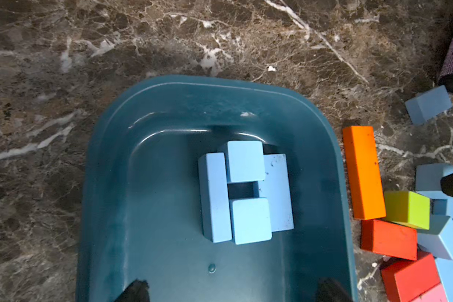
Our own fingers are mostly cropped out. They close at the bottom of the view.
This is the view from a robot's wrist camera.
Prompt: What is the depth gap between the gripper fingertips and the narrow light blue block at pixel (211, 162), along the approach direction only (cm)? Use a full sentence.
Response: Counting only the direction the gripper points, the narrow light blue block at pixel (211, 162) is ahead of the jaw tips by 9.8 centimetres.

Prompt: How far do I shift left or right to line up with the narrow light blue block at pixel (211, 162) (cm)? Use a full sentence.
Response: I need to move sideways to line up with the narrow light blue block at pixel (211, 162), and the move is 1.3 centimetres to the left.

